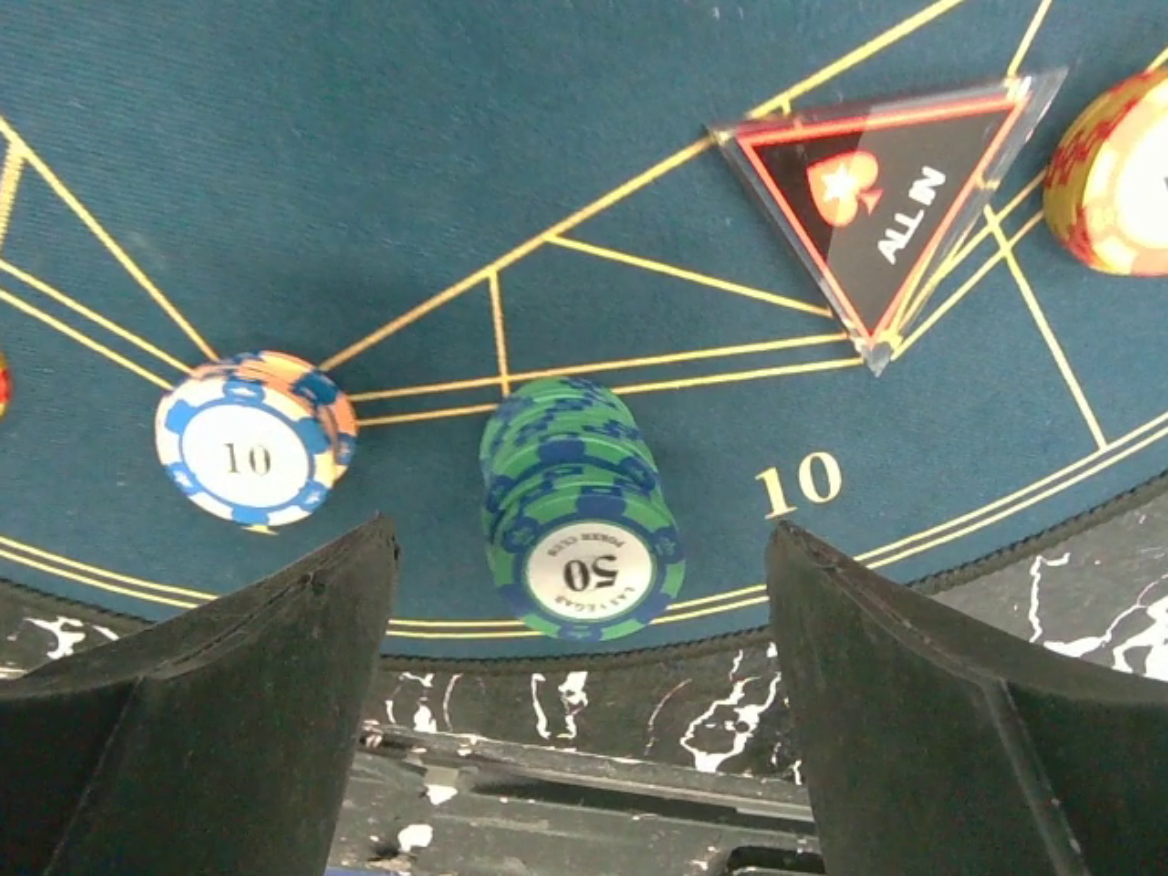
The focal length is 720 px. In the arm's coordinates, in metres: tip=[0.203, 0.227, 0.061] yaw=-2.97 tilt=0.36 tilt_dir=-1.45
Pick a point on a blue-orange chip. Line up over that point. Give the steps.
Blue-orange chip: at (247, 457)
Going straight down, the gripper lands at: (577, 540)
Gap right in the image ≈ -0.078 m
Gap up in the image ≈ 0.006 m
Image right, in the arm's axes = (cos(yaw), sin(yaw)) = (cos(-2.97), sin(-2.97)) = (-0.985, -0.171)
Image up, in the arm's axes = (-sin(yaw), cos(yaw)) = (0.171, -0.985)
Move = gap right × image right + gap up × image up = -0.078 × (-0.985, -0.171) + 0.006 × (0.171, -0.985) = (0.078, 0.007) m
Target = tip + move = (0.203, 0.227) + (0.078, 0.007) = (0.281, 0.234) m
Distance to move = √(0.078² + 0.007²) = 0.078 m
Lined up already (within 0.02 m)? 0.078 ≥ 0.02, so no
